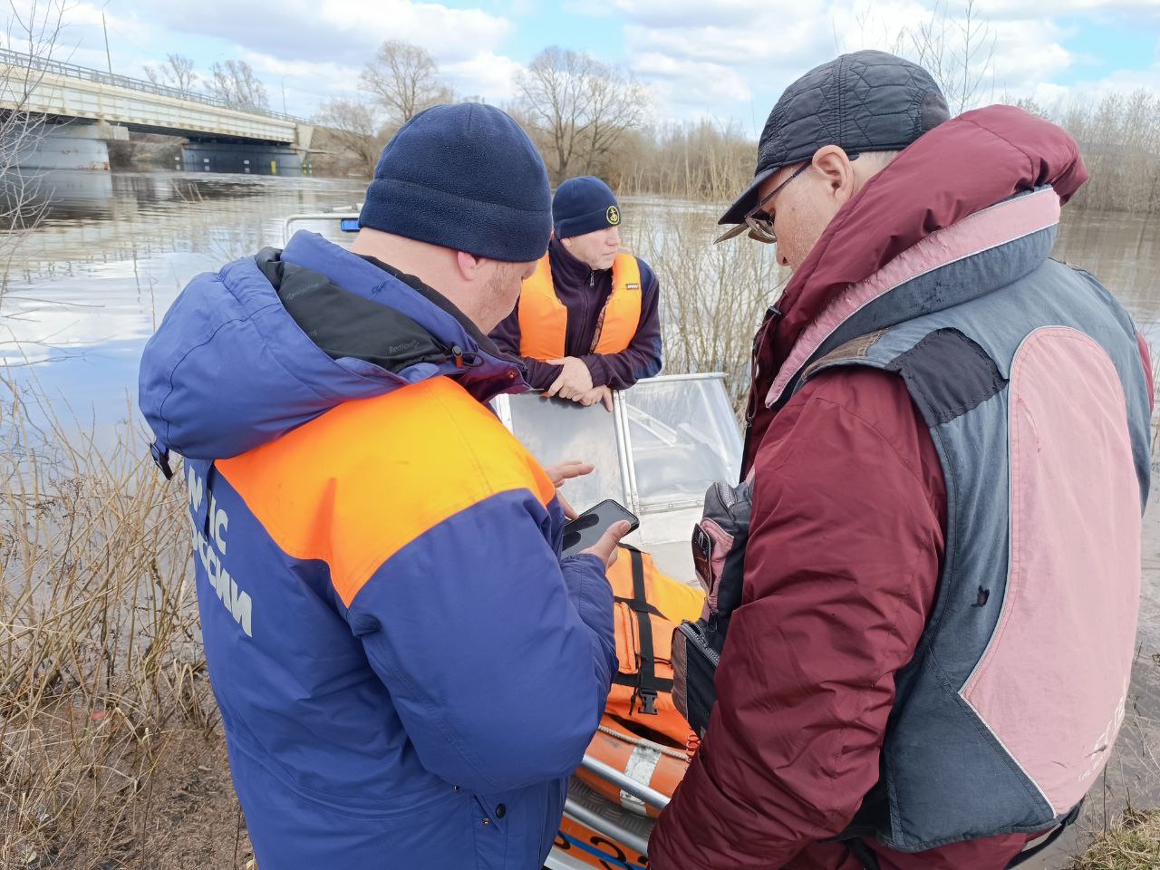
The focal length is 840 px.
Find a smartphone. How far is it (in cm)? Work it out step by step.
Position in the image: (594, 526)
Edge pixels: (560, 552), (626, 508)
Apparent span = sqrt((626 - 560)**2 + (552 - 508)**2) = 79 px
True span ~ 11.5 cm
Depth = focal length * true span / apparent span = 840 * 11.5 / 79 = 122.3 cm
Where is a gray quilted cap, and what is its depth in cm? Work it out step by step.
Position in the image: (845, 114)
Edge pixels: (720, 220), (928, 74)
Apparent span = sqrt((928 - 720)**2 + (220 - 74)**2) = 254 px
True span ~ 26.4 cm
Depth = focal length * true span / apparent span = 840 * 26.4 / 254 = 87.3 cm
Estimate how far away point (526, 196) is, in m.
0.856
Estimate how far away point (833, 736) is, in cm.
74.6
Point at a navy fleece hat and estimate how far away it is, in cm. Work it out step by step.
Position in the image: (463, 185)
Edge pixels: (380, 161), (549, 207)
Apparent span = sqrt((549 - 380)**2 + (207 - 161)**2) = 175 px
True span ~ 17.4 cm
Depth = focal length * true span / apparent span = 840 * 17.4 / 175 = 83.5 cm
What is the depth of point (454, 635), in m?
0.692
